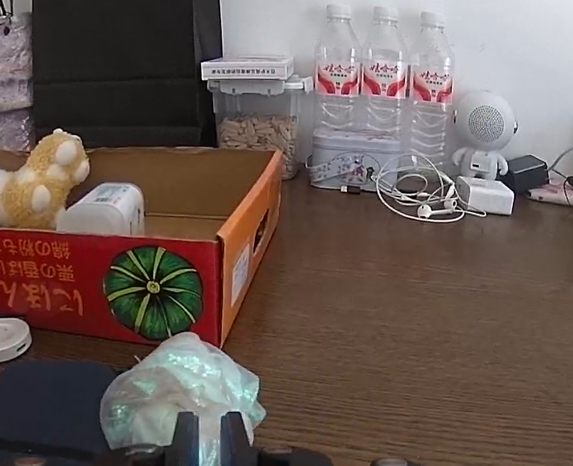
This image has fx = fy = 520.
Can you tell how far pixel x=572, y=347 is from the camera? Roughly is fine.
32cm

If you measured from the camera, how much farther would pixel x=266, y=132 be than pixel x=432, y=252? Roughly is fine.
18cm

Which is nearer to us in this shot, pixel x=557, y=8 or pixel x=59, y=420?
pixel x=59, y=420

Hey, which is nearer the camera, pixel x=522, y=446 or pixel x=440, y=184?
pixel x=522, y=446

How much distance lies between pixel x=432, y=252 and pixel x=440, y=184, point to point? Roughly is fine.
20cm

